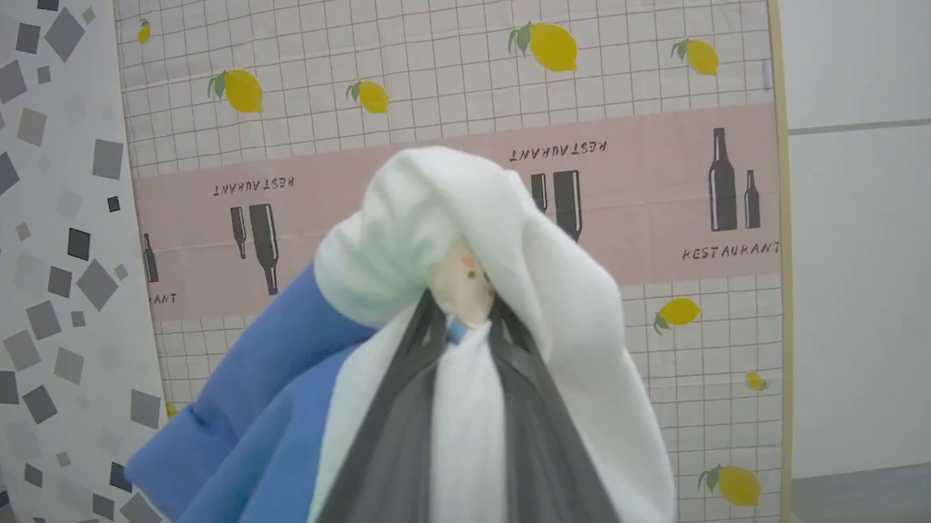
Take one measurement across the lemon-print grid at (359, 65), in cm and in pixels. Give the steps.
Physical size ≈ 125.9 cm
Endpoints: (122, 85), (766, 31)
Size in pixels = √((766 − 122)² + (85 − 31)²) = 646 px
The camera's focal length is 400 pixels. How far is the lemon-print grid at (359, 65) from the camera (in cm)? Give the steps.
Distance from the camera = focal length × physical size ÷ size in pixels = 400 × 125.9 ÷ 646 = 78.0 cm
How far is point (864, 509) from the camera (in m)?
0.896
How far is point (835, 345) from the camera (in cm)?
88.1
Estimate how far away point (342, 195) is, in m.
0.778
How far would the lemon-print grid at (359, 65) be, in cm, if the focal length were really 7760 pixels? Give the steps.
Distance from the camera = focal length × physical size ÷ size in pixels = 7760 × 125.9 ÷ 646 = 1512.4 cm
